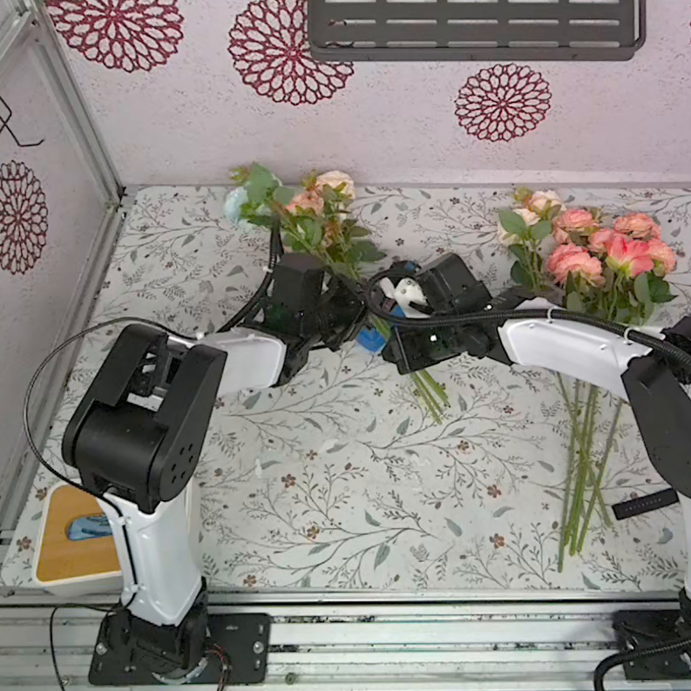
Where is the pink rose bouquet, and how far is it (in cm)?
(577, 253), 106.2 cm
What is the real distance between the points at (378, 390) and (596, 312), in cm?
36.5
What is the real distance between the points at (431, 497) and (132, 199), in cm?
79.7
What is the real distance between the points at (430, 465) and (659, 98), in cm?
74.5
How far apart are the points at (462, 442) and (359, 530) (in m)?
0.184
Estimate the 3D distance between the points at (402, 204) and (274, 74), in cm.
32.8
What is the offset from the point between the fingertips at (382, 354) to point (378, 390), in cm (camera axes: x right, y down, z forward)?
-0.6, 6.0, 2.9
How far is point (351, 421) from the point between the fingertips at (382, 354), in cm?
10.7
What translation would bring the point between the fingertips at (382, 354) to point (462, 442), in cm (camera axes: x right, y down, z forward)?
11.4, 12.0, -2.7
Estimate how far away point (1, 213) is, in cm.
93.6
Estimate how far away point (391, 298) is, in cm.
89.0
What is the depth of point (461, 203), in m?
1.221
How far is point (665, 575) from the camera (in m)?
0.809
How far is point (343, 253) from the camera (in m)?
1.047
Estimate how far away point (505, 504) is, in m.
0.867
